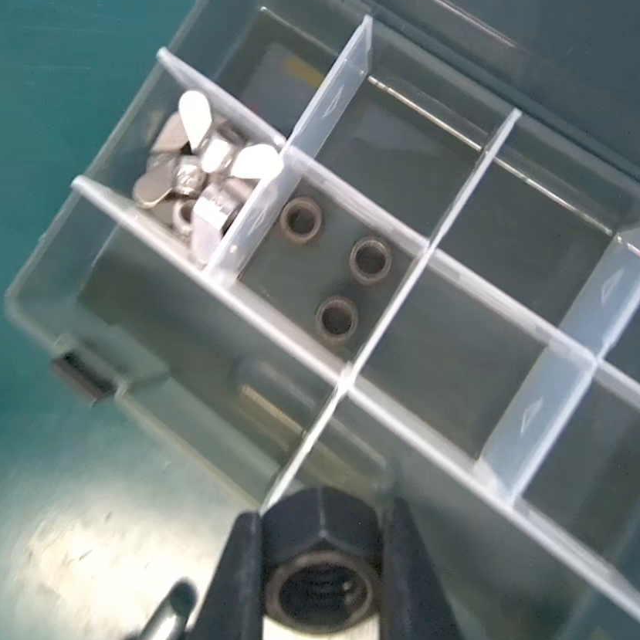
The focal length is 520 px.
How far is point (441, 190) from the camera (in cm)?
26.0
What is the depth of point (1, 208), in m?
0.290
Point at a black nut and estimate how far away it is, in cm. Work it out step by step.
Position in the image: (323, 533)
Opposite edges: (265, 560), (380, 560)
Apparent size = 380 - 265 = 115 px
Physical size ≈ 1.8 cm
Distance from the camera = focal length * physical size / apparent size = 520 * 1.8 / 115 = 8.1 cm
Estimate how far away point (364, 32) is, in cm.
21.5
